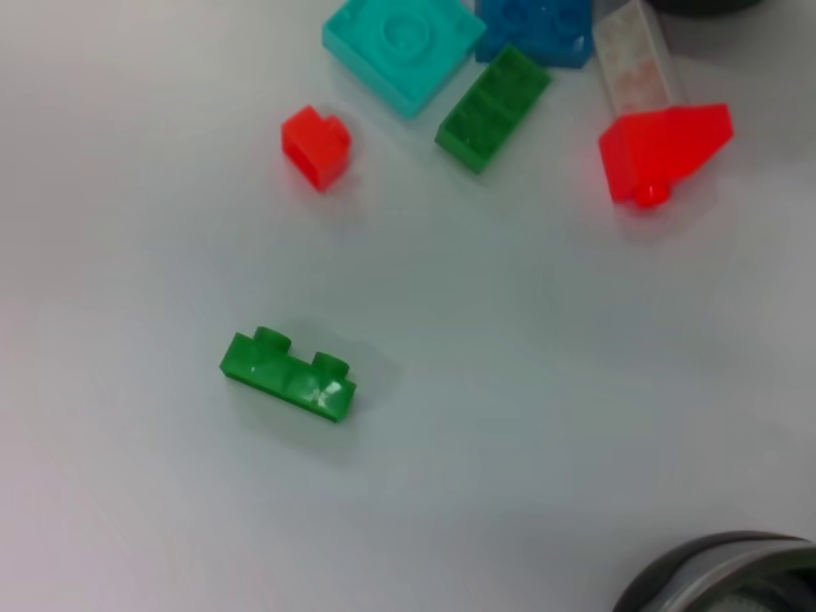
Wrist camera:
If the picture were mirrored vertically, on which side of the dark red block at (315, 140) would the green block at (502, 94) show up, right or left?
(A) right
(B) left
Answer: (A) right
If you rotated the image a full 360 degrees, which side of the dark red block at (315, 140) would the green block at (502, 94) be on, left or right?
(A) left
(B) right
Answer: (B) right
